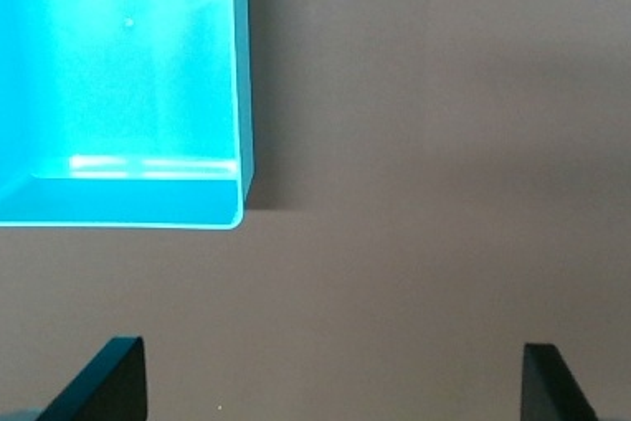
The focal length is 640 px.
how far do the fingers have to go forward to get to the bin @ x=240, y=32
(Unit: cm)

38.4

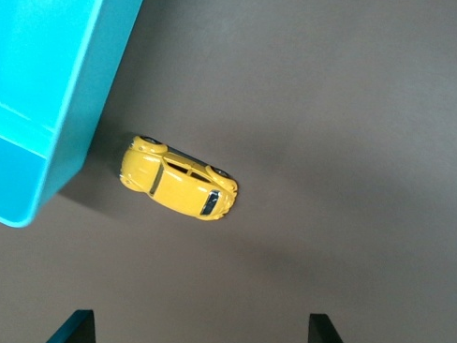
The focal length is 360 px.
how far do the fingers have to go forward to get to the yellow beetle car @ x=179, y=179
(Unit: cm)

14.7

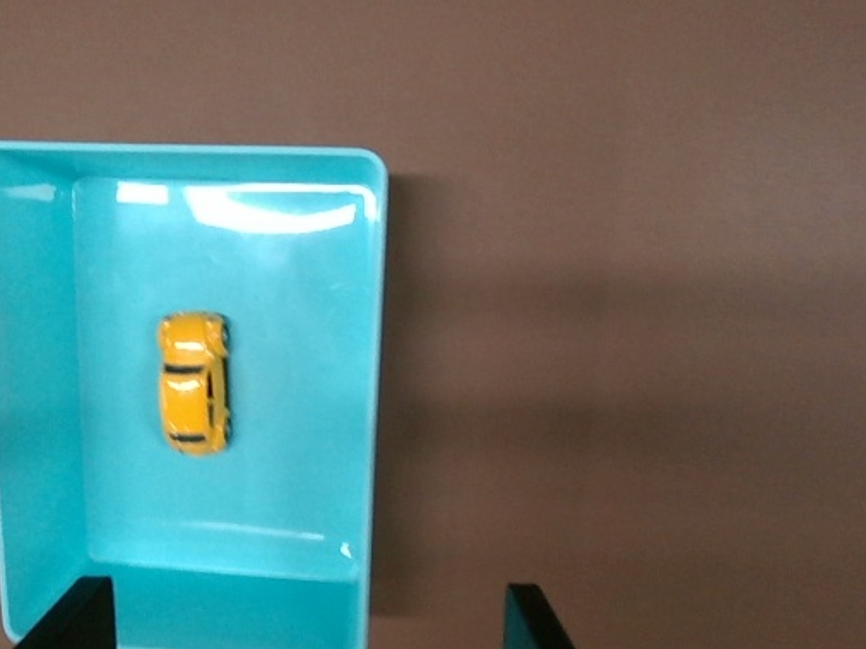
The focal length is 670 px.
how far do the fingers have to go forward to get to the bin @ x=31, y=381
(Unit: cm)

28.6

